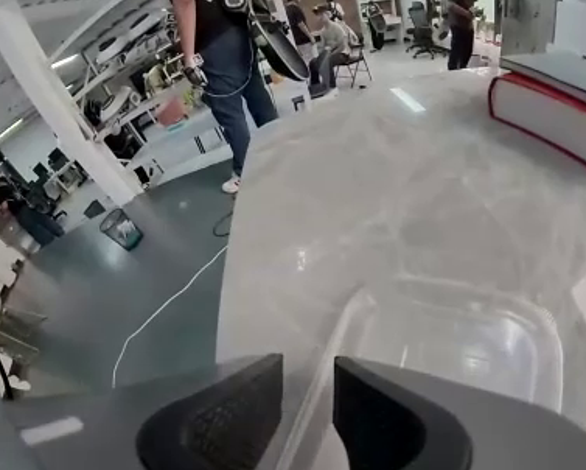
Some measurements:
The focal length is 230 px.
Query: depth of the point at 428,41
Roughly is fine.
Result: 133 inches
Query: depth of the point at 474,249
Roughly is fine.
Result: 5 inches
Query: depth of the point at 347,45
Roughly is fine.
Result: 109 inches
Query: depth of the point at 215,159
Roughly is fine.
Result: 96 inches
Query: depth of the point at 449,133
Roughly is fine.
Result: 8 inches
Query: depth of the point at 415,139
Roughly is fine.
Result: 8 inches
